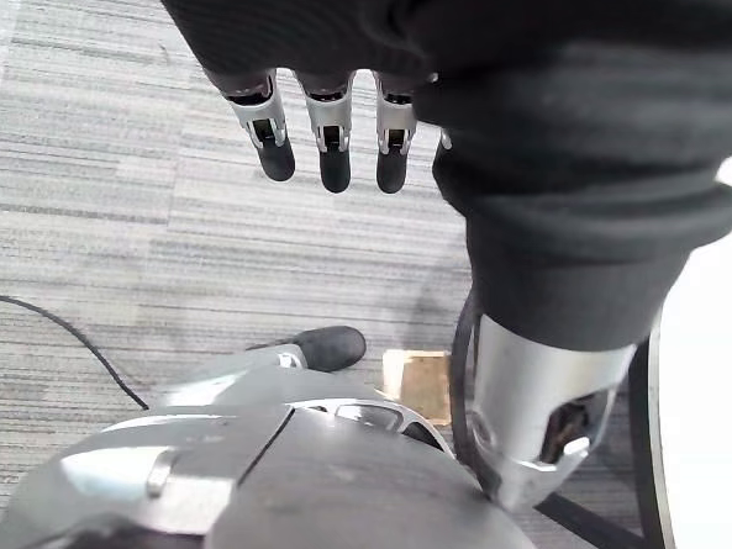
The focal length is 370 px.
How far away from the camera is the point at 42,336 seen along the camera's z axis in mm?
497

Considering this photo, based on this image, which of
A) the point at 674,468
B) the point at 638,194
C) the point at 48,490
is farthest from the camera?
the point at 674,468

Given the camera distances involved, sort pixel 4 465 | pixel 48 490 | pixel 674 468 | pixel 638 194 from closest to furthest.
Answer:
pixel 638 194 → pixel 48 490 → pixel 674 468 → pixel 4 465

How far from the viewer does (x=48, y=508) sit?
0.272 ft

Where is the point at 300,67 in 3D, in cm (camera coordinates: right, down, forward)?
(-1.6, -5.1, 9.4)

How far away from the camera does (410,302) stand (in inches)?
22.66

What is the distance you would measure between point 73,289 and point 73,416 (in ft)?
0.54

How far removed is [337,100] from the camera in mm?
158

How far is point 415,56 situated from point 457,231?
55.0 cm

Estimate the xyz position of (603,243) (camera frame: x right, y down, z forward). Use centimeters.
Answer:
(3.3, -0.4, 5.1)

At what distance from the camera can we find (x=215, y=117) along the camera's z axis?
578 millimetres

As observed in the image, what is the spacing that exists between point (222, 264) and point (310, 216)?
14.6 cm

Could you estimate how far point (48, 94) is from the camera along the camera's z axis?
54.5 cm

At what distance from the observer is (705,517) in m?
0.23

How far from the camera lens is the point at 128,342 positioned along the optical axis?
0.51 meters

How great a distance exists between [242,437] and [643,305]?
3.72 inches

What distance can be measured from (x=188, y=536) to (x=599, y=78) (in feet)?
0.32

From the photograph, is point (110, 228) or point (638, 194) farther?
point (110, 228)

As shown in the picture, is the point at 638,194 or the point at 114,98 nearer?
the point at 638,194

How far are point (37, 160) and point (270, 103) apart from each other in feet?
1.90

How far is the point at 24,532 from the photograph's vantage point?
8.0cm

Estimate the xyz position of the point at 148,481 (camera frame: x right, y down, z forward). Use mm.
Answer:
(-47, 45, 82)

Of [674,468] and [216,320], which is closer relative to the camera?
[674,468]
